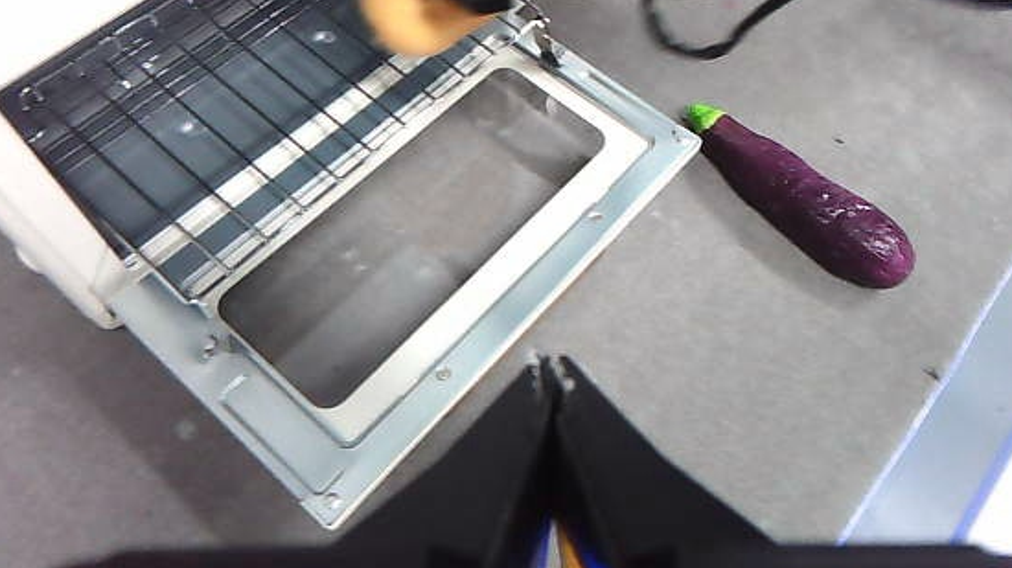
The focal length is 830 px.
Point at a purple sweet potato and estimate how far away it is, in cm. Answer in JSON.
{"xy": [805, 197], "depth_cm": 49.1}
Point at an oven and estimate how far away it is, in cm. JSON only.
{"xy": [225, 197], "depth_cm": 45.3}
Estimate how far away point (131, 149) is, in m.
0.48
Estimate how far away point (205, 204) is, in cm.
44.8
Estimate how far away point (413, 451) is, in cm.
43.3
